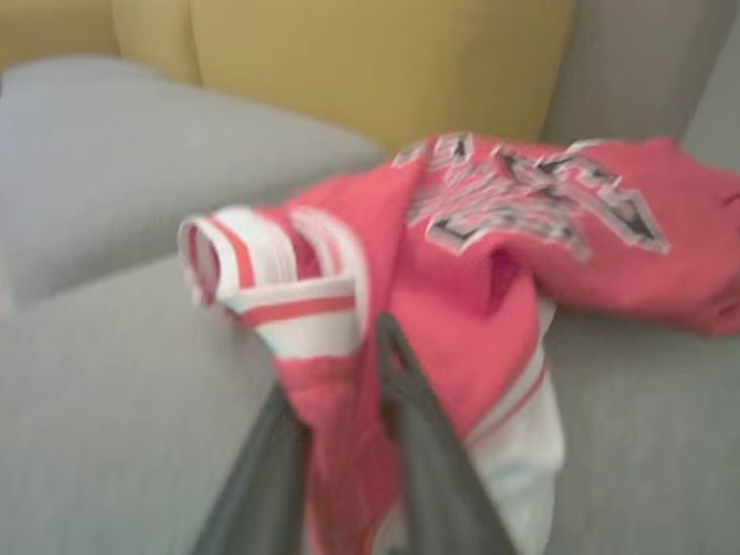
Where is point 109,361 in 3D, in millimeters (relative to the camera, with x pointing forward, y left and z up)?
(176, 130, -42)

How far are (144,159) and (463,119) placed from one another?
0.483 m

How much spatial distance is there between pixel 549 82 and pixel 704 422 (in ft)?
2.364

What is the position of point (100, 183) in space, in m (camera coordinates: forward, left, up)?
(0.431, 0.322, 0.114)

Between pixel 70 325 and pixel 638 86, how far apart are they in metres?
0.873

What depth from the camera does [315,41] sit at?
78.6cm

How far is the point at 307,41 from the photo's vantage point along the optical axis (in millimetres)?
801

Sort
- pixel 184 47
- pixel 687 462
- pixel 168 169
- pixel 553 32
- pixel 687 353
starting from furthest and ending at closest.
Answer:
1. pixel 184 47
2. pixel 553 32
3. pixel 168 169
4. pixel 687 353
5. pixel 687 462

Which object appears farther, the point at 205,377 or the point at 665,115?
the point at 665,115

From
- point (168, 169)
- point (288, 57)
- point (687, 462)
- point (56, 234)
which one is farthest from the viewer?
point (288, 57)

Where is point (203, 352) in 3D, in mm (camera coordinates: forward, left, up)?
(183, 84, -38)

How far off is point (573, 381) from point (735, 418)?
0.240ft

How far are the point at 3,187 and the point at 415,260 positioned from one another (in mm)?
613

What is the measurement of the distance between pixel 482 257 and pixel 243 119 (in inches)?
26.40

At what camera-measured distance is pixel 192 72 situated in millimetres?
1373

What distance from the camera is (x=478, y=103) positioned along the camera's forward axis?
2.038ft

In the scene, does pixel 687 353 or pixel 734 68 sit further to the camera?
pixel 734 68

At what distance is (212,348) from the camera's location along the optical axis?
18.6 centimetres

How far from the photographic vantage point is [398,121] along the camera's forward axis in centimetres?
68.4

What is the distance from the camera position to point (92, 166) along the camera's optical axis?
0.470 meters

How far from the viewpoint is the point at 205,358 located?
0.180m

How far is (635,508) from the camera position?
0.429 feet

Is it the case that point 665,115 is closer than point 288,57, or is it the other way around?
point 665,115
